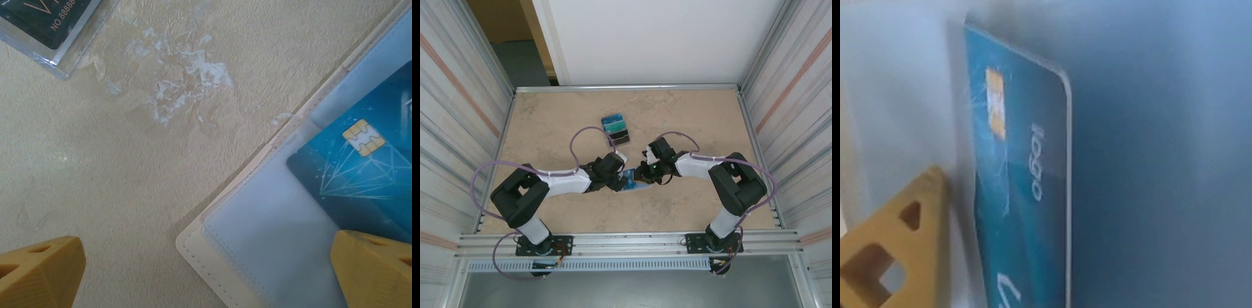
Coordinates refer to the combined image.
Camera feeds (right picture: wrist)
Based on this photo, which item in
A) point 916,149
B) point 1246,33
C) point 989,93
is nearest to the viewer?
point 1246,33

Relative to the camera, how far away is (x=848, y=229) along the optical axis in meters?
0.19

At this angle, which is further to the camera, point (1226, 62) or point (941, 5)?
point (941, 5)

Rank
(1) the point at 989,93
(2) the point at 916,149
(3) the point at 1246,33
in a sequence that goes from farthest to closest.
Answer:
1. (2) the point at 916,149
2. (1) the point at 989,93
3. (3) the point at 1246,33

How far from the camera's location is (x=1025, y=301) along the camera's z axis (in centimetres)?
10.8

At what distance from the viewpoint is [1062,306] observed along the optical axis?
0.10 meters

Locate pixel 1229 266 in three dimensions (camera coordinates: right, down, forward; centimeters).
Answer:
(2.8, 1.7, 8.7)

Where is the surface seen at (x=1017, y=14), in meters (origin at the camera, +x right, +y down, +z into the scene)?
(-0.005, -0.025, 0.106)

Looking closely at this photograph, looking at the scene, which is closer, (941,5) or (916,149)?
(941,5)

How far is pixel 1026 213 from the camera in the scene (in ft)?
0.34

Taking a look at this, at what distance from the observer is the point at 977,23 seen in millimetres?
113

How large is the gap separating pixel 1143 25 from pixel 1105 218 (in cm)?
3.5

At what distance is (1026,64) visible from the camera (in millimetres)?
95

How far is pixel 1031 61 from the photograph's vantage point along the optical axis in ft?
0.31

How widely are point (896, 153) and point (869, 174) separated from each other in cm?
2.2

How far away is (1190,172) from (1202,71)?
0.02 m

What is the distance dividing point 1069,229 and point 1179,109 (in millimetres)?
27

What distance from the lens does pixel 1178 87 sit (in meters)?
0.09

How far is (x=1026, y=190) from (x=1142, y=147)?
0.02 meters

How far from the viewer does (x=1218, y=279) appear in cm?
8.9

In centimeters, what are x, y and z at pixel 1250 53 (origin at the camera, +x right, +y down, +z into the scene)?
(2.7, -1.3, 7.7)
